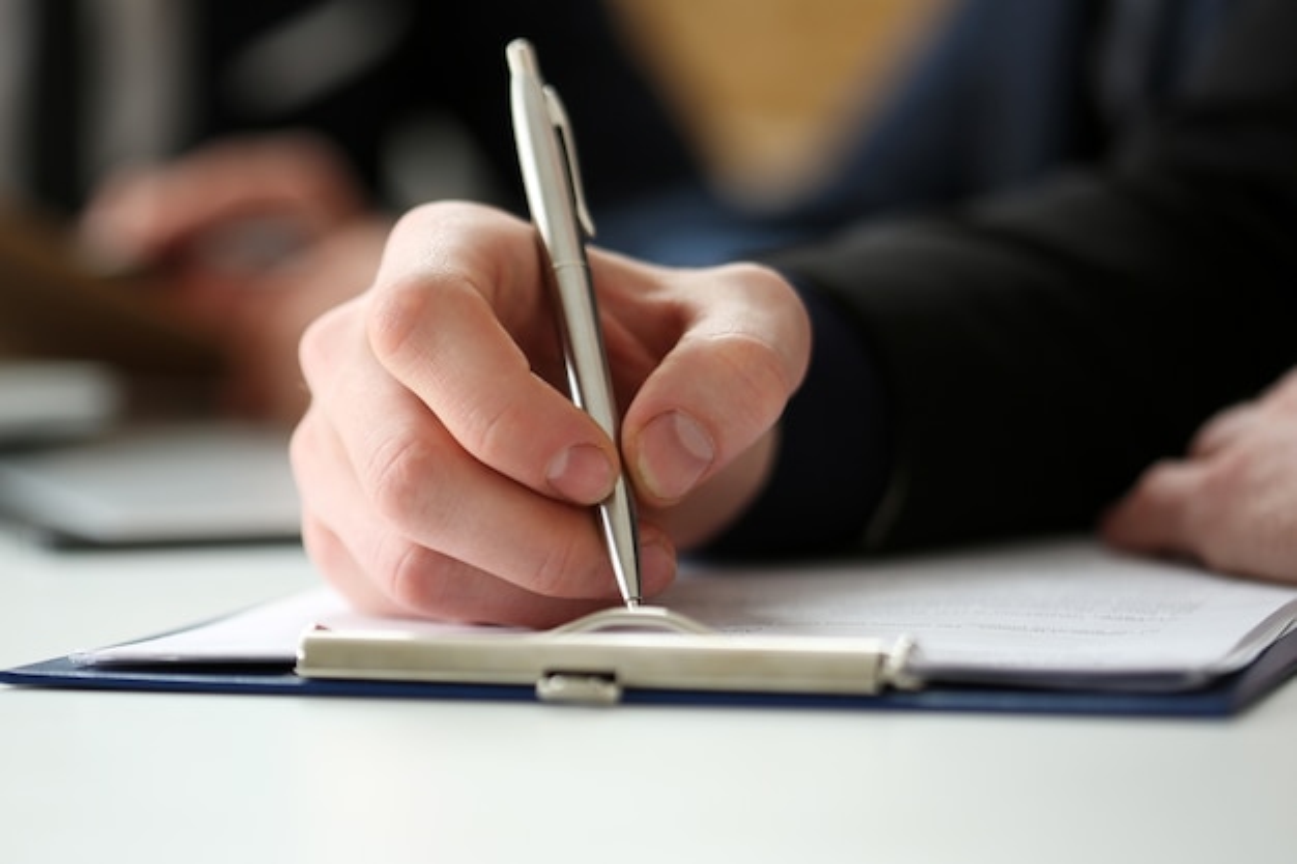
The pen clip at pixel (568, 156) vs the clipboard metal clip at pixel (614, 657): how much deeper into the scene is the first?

88 mm

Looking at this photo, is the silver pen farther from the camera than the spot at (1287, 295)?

no

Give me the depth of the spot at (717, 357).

550 mm

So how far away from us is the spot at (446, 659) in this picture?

510 mm

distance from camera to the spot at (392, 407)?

548 mm

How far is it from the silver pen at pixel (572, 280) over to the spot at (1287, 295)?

288 mm

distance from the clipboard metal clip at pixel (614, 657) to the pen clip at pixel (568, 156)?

137 mm

